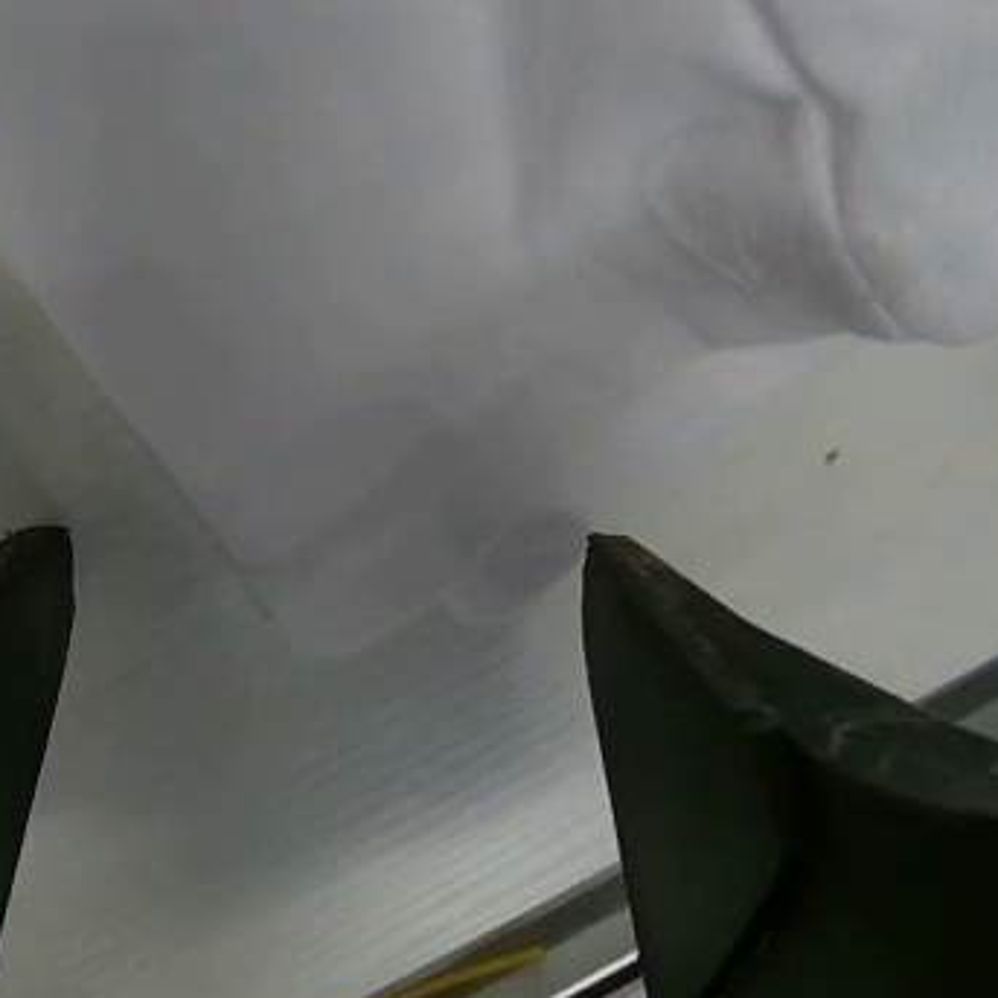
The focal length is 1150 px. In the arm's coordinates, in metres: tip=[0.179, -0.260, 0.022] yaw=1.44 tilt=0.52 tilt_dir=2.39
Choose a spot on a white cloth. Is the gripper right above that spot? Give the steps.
White cloth: at (405, 82)
Going straight down, the gripper lands at: (299, 518)
Offset right in the image ≈ 0.015 m
Offset up in the image ≈ 0.058 m
Image right, in the arm's axes = (cos(yaw), sin(yaw)) = (cos(1.44), sin(1.44)) = (0.130, 0.991)
Image up, in the arm's axes = (-sin(yaw), cos(yaw)) = (-0.991, 0.130)
Move = offset right × image right + offset up × image up = 0.015 × (0.130, 0.991) + 0.058 × (-0.991, 0.130) = (-0.056, 0.022) m
New position = tip + move = (0.179, -0.260) + (-0.056, 0.022) = (0.123, -0.238) m
Distance to move = √((-0.056)² + 0.022²) = 0.060 m
Lined up (within 0.02 m)? 0.060 ≥ 0.02, so no
